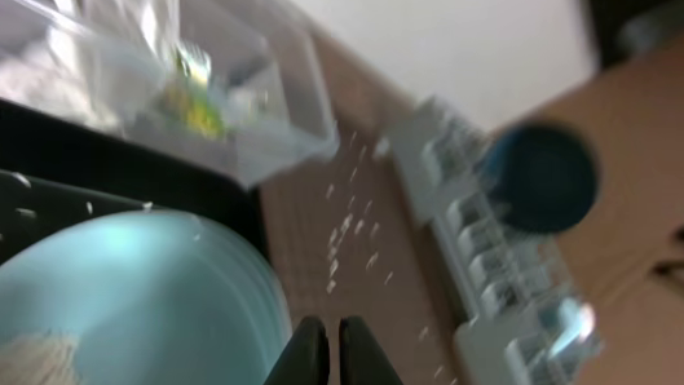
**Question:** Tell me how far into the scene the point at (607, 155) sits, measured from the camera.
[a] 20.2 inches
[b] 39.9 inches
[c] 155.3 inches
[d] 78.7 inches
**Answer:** b

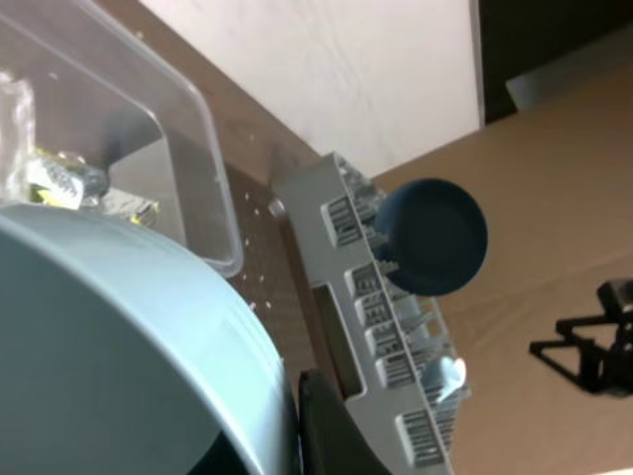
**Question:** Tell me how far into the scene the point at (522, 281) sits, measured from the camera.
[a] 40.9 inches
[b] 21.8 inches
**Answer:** a

